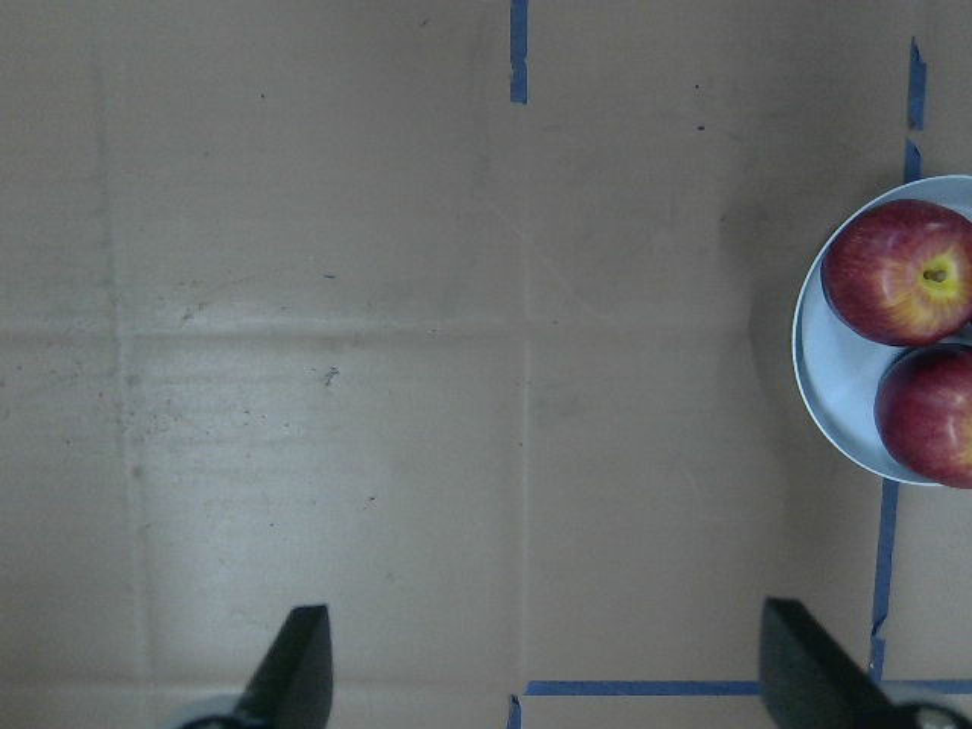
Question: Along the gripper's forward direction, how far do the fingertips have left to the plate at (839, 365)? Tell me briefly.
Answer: 27.3 cm in the pointing direction.

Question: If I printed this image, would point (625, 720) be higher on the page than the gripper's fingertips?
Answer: No.

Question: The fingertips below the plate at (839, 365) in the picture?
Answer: Yes.

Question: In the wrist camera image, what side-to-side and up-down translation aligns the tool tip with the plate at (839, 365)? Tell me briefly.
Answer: That's 19.8 cm to the right and 3.1 cm up.

